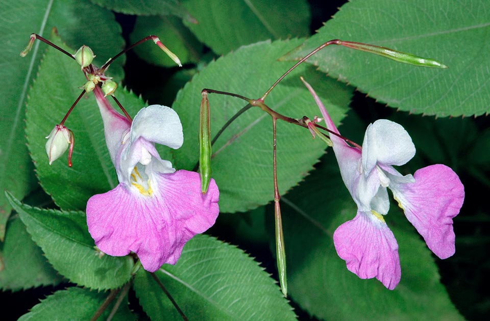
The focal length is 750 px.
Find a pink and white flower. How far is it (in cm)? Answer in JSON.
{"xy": [374, 202], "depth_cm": 15.2}
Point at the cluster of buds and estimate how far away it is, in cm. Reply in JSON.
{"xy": [92, 81], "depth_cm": 14.2}
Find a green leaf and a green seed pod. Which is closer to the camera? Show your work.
Green leaf: at (255, 125), depth ~ 17.2 cm
Green seed pod: at (204, 143), depth ~ 13.7 cm
Depths: 13.7 < 17.2
Closer: green seed pod
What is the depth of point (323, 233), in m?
0.20
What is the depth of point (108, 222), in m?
0.14
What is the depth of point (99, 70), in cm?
14.4
